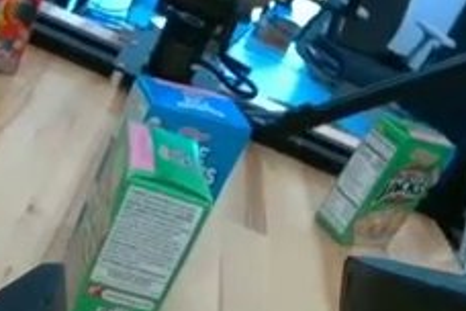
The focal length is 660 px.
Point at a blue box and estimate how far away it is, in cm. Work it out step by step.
Pixel: (187, 109)
Endpoints: (142, 76), (236, 161)
Span in pixels = sqrt((236 - 142)^2 + (161 - 76)^2) = 127 px
Physical span ≈ 8.2 cm
Distance from the camera = focal length * physical span / span in pixels = 660 * 8.2 / 127 = 42.6 cm
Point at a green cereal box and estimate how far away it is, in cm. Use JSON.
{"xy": [150, 193], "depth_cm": 30.6}
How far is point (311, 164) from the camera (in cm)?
79.6
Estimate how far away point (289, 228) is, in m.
0.620
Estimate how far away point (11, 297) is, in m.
0.090
